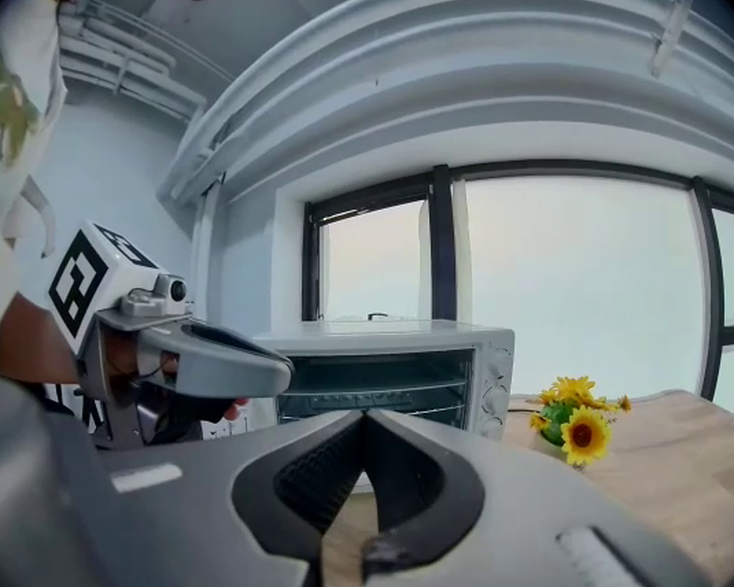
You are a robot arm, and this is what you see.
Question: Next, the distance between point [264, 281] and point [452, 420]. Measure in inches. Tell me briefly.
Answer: It comes to 46.7 inches.

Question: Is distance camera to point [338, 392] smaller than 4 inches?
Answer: Nope.

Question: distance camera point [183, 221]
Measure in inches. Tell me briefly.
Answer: Roughly 56.5 inches.

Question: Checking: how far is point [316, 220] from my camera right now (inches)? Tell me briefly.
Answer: Close to 54.1 inches.

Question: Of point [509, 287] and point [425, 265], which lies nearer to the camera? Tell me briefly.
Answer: Point [509, 287] is nearer the lens.

